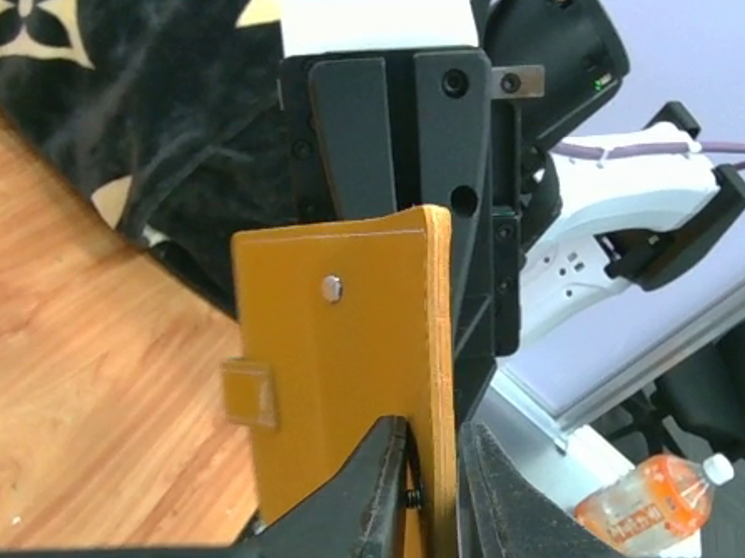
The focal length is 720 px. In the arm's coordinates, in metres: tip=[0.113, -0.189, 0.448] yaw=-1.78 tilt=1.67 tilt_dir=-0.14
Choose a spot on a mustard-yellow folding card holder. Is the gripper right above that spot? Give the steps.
Mustard-yellow folding card holder: at (339, 339)
Going straight down, the gripper lands: below the picture
Gap right in the picture: about -0.021 m
Gap up in the picture: about 0.016 m
Picture right, in the arm's axes = (cos(yaw), sin(yaw)) = (cos(-1.78), sin(-1.78)) = (-0.208, -0.978)
Picture up, in the arm's axes = (-sin(yaw), cos(yaw)) = (0.978, -0.208)
Move = gap right * picture right + gap up * picture up = -0.021 * (-0.208, -0.978) + 0.016 * (0.978, -0.208) = (0.020, 0.017) m
Target = tip + move = (0.113, -0.189) + (0.020, 0.017) = (0.133, -0.172) m
Distance to move = sqrt(0.020^2 + 0.017^2) = 0.026 m
Lined up (within 0.02 m)? 0.026 >= 0.02, so no
